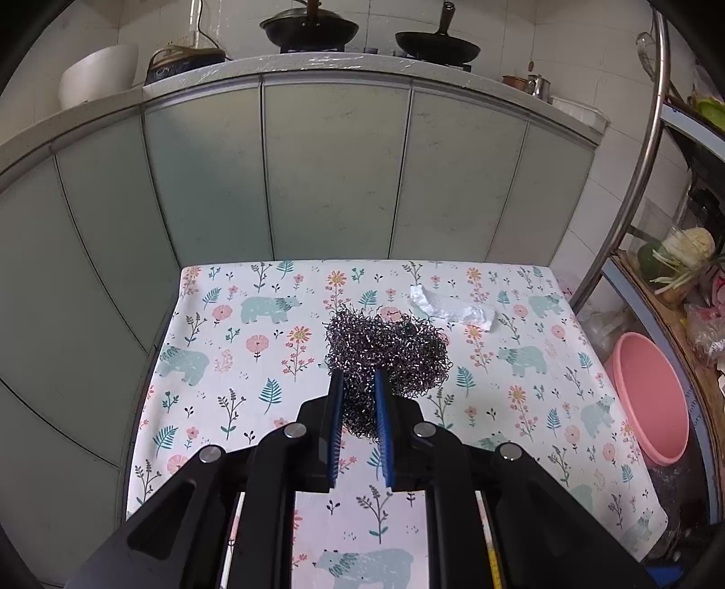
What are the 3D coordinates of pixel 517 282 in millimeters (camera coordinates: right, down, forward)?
(216, -35, 343)

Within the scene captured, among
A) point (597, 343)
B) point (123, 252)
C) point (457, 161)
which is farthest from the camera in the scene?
point (457, 161)

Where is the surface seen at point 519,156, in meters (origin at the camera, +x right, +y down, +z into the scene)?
(0.518, -0.495, 0.709)

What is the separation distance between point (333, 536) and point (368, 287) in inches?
9.76

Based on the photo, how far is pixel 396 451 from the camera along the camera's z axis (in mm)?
71

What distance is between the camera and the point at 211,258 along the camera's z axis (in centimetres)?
88.4

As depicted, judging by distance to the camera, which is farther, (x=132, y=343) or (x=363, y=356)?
(x=132, y=343)

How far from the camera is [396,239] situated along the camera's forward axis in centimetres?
92.5

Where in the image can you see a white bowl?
(97, 75)

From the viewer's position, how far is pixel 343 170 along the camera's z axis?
73.2 cm

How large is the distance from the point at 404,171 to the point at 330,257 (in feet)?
1.26

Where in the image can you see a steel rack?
(643,150)

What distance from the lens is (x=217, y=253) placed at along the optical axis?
0.87 m

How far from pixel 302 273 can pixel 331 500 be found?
233mm

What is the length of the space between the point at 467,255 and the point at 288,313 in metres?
0.89

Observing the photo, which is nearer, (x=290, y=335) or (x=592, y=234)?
(x=290, y=335)

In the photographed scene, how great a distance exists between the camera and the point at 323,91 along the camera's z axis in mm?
555

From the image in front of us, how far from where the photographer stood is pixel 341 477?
0.17 meters

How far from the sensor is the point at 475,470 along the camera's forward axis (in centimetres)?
6.5
